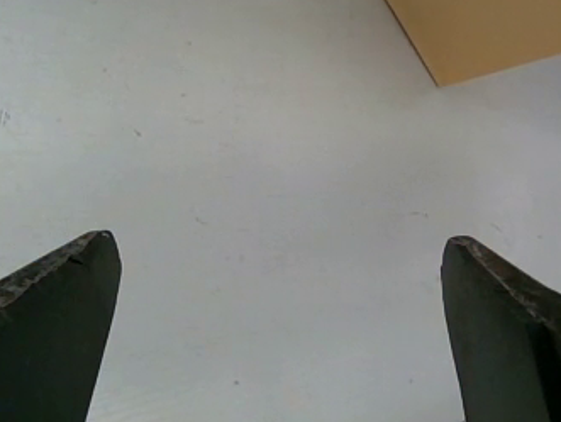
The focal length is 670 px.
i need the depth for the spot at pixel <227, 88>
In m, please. I'd say 0.377 meters.
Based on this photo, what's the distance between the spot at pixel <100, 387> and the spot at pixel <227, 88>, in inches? Approximately 6.8 inches.
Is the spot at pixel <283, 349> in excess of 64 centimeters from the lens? No.
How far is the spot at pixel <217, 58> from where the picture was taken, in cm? The spot at pixel <217, 58> sits about 37.5 centimeters away.
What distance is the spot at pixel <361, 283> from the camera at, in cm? The depth is 43.6 centimeters.
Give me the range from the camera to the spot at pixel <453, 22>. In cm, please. 48.1 centimeters.
